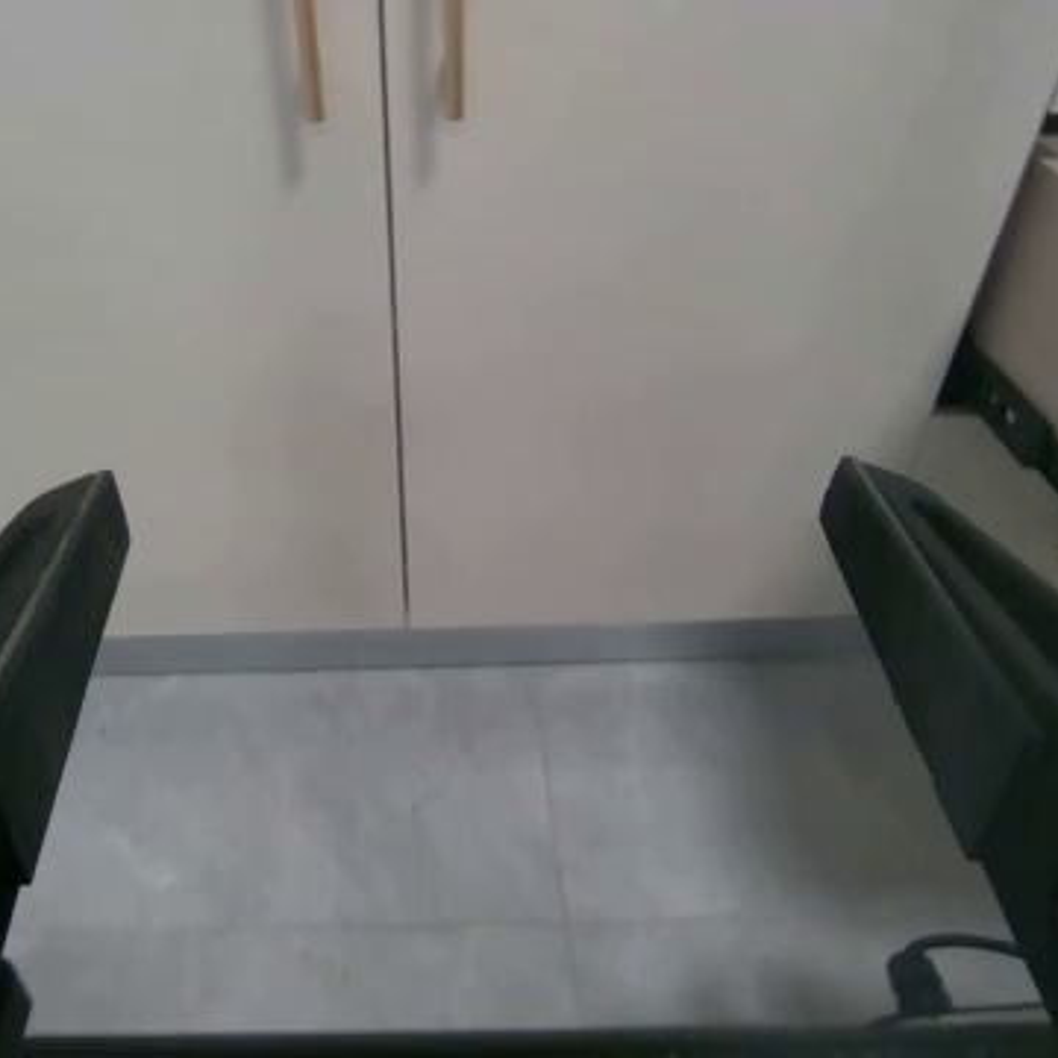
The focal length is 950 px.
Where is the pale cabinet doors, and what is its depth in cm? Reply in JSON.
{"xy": [650, 295], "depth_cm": 67.7}
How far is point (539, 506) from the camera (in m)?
0.810
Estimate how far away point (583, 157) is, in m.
0.610
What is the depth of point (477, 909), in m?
0.808
